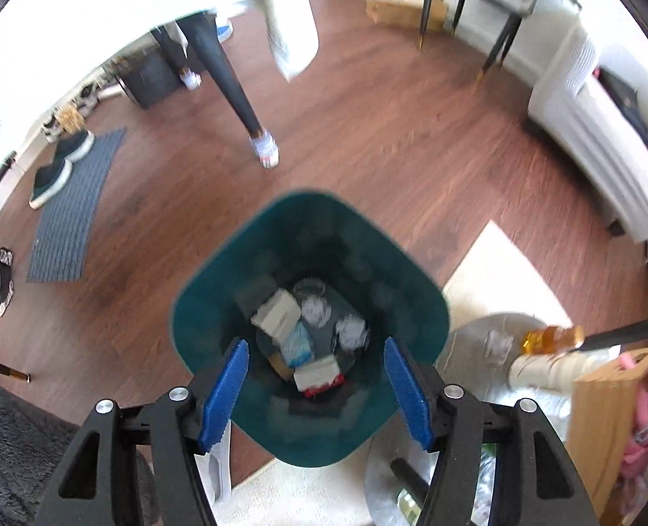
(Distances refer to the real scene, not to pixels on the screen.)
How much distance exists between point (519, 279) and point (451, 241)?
20.8cm

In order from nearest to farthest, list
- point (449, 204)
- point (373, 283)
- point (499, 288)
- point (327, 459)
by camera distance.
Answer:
point (327, 459), point (373, 283), point (499, 288), point (449, 204)

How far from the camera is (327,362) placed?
0.43m

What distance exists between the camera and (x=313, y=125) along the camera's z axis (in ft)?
2.15

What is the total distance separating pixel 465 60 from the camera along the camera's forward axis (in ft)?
2.77

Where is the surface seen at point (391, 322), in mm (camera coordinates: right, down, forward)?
(97, 85, 378)

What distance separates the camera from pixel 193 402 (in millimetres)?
68

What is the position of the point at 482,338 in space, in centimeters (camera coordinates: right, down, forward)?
(25.2, 11.8, 36.5)

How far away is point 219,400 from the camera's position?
0.07m

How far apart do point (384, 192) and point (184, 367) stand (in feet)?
1.88

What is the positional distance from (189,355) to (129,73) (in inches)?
35.36

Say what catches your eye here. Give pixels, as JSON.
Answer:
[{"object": "grey ribbed mat", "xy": [73, 209]}]

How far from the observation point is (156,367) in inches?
18.05

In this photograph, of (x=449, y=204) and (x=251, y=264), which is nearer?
(x=251, y=264)

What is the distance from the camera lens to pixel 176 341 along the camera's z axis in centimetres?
21.5

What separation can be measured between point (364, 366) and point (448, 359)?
14.5cm

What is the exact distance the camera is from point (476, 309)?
507mm

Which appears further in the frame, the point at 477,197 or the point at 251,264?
the point at 477,197
